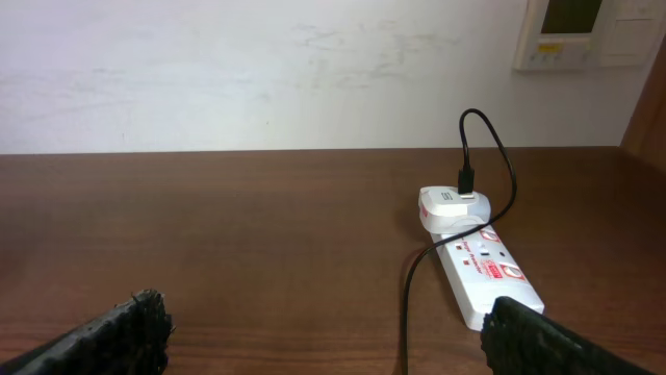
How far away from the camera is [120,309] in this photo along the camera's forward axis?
0.255 ft

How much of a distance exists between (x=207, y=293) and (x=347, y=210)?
0.655ft

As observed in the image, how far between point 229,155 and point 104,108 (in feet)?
0.746

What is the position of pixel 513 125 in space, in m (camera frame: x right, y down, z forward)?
(0.332, -0.110, 0.608)

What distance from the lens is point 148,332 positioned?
8.5 centimetres

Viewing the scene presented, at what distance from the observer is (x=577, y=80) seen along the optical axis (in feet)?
1.862

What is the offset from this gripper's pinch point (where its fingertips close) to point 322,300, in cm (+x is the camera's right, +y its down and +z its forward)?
(-0.7, 7.2, 22.2)

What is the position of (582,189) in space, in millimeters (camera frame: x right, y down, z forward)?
(372, 4, 493)

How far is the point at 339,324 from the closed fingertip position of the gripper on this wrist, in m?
0.216

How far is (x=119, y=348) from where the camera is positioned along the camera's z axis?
0.074m

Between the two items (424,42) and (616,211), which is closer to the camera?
(616,211)

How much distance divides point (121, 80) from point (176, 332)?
1.524ft

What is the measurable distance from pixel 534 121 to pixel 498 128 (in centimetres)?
6.2

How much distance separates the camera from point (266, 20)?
52.4 centimetres

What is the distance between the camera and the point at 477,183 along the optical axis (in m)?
0.508

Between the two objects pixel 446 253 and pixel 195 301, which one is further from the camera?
pixel 446 253

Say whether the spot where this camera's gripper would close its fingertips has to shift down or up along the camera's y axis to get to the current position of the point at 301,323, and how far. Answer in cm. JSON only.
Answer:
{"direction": "down", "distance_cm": 8.5}

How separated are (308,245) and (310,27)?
34.7 cm

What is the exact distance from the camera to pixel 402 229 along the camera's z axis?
0.412 m

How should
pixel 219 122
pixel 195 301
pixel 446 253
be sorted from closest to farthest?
pixel 195 301 < pixel 446 253 < pixel 219 122

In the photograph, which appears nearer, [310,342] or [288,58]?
[310,342]

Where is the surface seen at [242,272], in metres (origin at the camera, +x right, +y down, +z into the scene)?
(-0.090, 0.089, 0.350)

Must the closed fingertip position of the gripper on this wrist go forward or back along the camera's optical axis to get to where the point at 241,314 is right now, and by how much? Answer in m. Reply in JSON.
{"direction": "forward", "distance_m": 0.208}

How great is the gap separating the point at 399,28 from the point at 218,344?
0.498 metres

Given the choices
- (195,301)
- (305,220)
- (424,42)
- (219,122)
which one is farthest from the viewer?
(219,122)

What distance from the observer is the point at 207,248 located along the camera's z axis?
38.4 centimetres

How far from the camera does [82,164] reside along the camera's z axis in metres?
0.588
